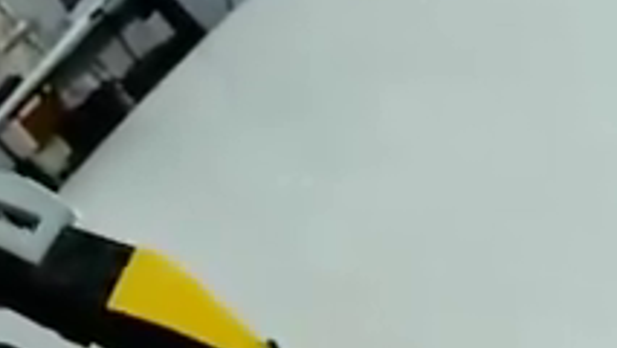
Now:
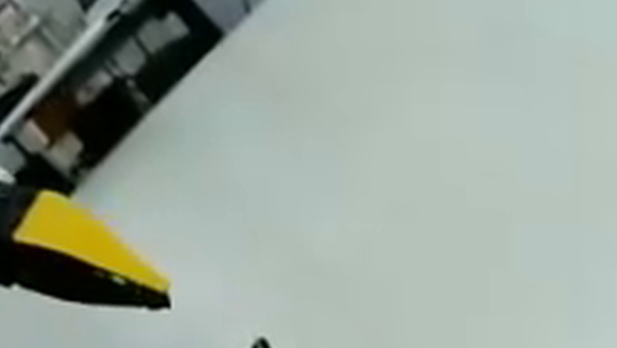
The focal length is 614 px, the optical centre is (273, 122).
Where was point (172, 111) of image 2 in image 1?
[156, 109]
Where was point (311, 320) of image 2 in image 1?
[293, 309]
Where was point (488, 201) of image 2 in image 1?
[471, 183]
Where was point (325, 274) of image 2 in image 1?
[308, 262]
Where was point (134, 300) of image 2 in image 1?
moved
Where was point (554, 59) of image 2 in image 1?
[537, 41]
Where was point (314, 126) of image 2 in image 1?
[297, 117]
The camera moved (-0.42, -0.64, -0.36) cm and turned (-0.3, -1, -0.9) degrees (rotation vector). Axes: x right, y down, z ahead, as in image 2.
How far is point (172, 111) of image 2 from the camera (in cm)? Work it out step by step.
In image 1: (156, 109)
Lens distortion: small
Without the rotation = (156, 109) rotated by (0.3, 1, 0.9) degrees = (167, 104)
Disparity in y = 104 - 111 = -7 px, too small to triangulate
Estimated depth ~ 62.4 cm
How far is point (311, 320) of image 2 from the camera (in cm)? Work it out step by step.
In image 1: (293, 309)
Lens distortion: too large to triangulate
Estimated depth ~ 21.1 cm
